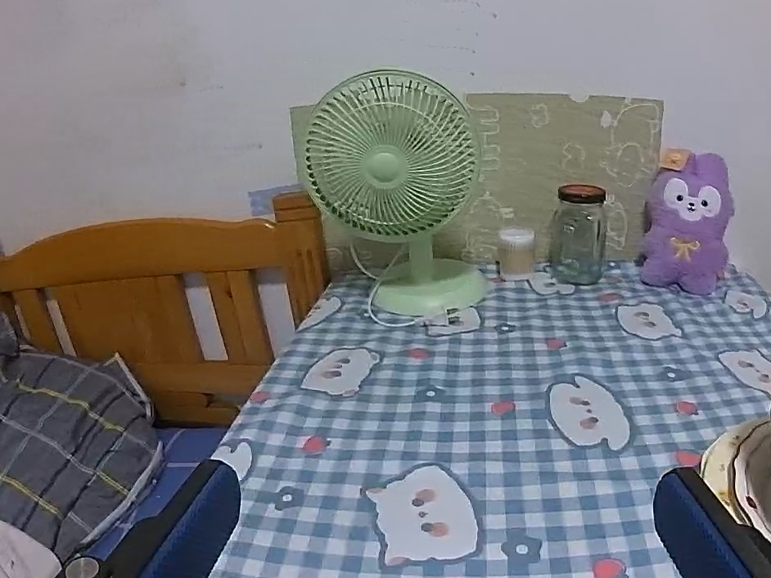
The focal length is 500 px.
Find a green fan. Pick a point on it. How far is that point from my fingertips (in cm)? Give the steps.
Where the fingertips would meet: at (444, 451), depth ≈ 13.1 cm
Green fan: at (390, 153), depth ≈ 53.7 cm
Ahead = object depth - fingertip depth = 53.7 - 13.1 = 40.6 cm
Right of the fingertips ≈ -6.0 cm
Down from the fingertips ≈ -22.1 cm
Straight-line distance = √(ahead² + right² + down²) = √(40.6² + (-6.0)² + (-22.1)²) = 46.6 cm
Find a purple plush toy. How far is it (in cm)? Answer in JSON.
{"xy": [691, 208], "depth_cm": 66.9}
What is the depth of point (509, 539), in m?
0.336
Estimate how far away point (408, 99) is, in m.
0.516
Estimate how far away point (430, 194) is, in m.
0.571
